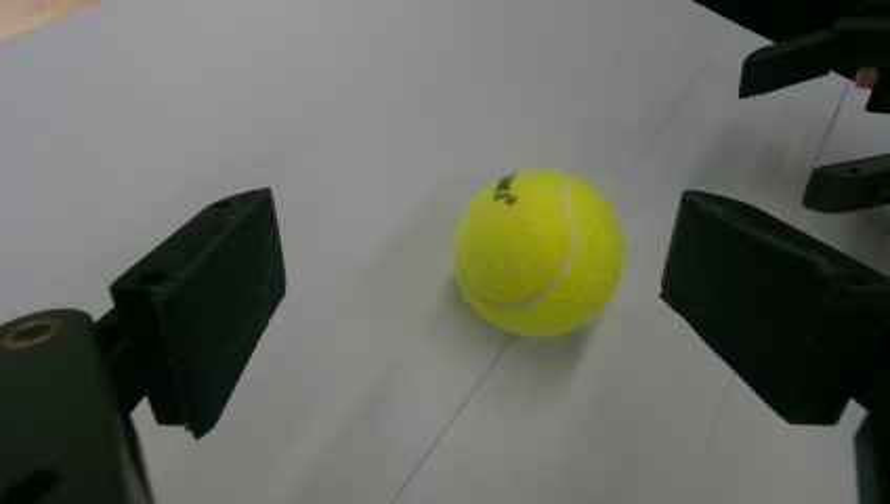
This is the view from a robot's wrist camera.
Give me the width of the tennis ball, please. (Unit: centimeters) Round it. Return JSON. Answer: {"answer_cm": 6}
